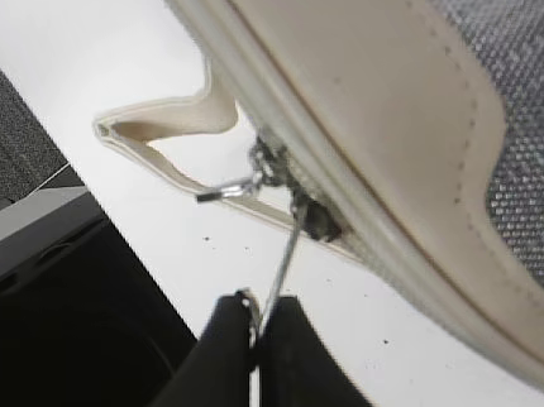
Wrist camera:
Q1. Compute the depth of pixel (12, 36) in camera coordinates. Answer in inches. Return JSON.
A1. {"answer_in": 11.3}

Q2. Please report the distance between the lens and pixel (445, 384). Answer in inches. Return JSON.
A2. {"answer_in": 10.4}

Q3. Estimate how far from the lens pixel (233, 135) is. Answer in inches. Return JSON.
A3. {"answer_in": 10.7}

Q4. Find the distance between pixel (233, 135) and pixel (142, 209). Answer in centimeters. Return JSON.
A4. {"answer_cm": 5.4}

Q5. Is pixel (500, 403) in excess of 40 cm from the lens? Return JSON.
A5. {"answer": false}

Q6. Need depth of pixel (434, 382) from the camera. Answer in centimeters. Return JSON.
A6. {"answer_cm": 26.4}

